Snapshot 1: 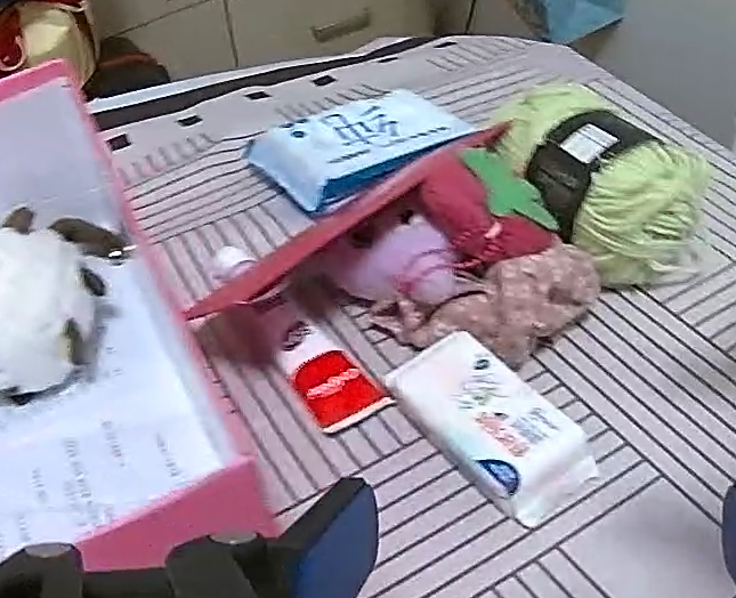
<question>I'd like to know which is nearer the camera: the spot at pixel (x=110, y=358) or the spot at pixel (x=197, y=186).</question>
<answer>The spot at pixel (x=110, y=358).</answer>
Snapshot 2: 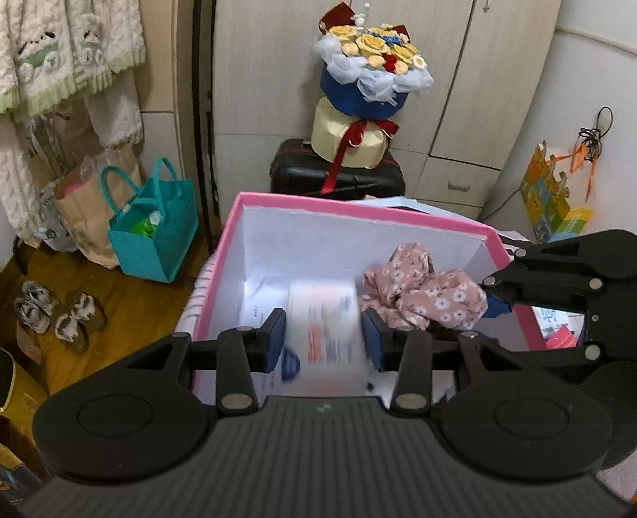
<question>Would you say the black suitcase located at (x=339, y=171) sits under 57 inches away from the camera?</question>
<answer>Yes.</answer>
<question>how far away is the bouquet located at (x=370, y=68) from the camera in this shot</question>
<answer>19.3 inches.</answer>
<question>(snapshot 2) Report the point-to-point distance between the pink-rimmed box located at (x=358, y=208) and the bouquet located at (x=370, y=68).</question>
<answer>16.8 inches.</answer>
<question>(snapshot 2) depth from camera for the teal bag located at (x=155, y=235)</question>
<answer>27.1 inches.</answer>
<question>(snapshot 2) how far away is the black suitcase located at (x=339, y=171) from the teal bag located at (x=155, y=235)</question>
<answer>19.6 inches.</answer>
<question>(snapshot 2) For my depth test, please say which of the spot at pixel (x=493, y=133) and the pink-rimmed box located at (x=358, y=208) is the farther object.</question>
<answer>The spot at pixel (x=493, y=133).</answer>
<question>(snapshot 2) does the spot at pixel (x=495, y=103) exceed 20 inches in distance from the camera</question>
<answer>Yes.</answer>
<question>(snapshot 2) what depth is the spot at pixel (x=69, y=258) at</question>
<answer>37.3 inches.</answer>
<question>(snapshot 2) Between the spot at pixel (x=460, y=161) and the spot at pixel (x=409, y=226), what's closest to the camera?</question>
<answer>The spot at pixel (x=409, y=226).</answer>
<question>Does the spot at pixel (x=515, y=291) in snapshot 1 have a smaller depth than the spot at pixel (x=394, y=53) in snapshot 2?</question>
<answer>Yes.</answer>
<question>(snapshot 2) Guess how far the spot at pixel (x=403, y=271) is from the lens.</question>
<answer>6.2 inches.</answer>
